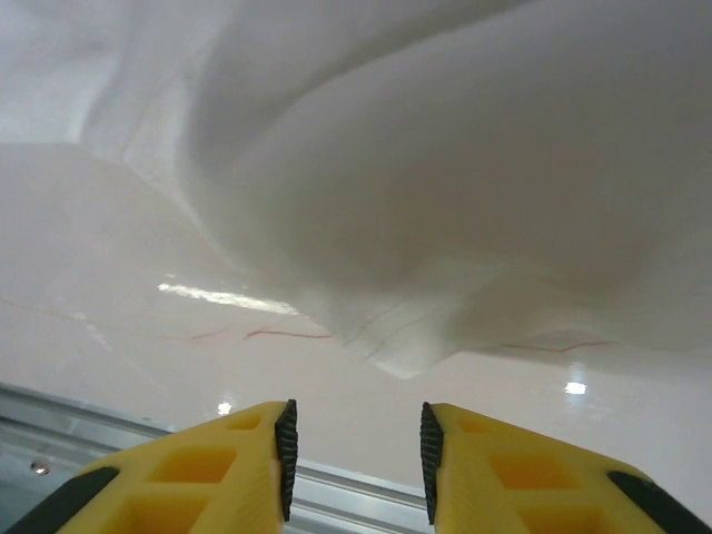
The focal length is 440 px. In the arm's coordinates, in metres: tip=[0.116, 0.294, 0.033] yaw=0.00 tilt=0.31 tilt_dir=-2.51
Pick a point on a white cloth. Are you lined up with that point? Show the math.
White cloth: at (448, 177)
Spot straight below the gripper: (382, 348)
Error right in the picture ≈ 0.010 m
Error up in the picture ≈ 0.049 m
Picture right, in the arm's axes = (cos(yaw), sin(yaw)) = (cos(0.00), sin(0.00)) = (1.000, 0.000)
Picture up, in the arm's axes = (-sin(yaw), cos(yaw)) = (0.000, 1.000)
Move = error right · picture right + error up · picture up = 0.010 · (1.000, 0.000) + 0.049 · (0.000, 1.000) = (0.010, 0.049) m
Goal = tip + move = (0.116, 0.294) + (0.010, 0.049) = (0.126, 0.343) m
Length of the move = √(0.010² + 0.049²) = 0.050 m
Lined up (within 0.02 m)? 0.050 ≥ 0.02, so no
